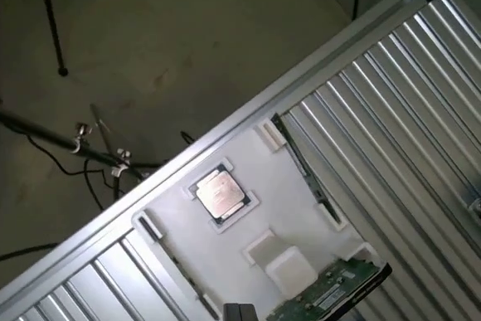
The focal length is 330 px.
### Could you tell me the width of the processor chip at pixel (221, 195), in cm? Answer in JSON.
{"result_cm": 4.5}

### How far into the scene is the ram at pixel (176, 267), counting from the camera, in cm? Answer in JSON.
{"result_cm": 34.1}

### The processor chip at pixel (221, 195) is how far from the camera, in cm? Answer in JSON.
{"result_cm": 35.2}

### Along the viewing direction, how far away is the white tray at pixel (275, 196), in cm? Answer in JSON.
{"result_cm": 36.7}

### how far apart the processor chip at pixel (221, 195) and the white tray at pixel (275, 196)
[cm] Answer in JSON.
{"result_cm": 6.3}

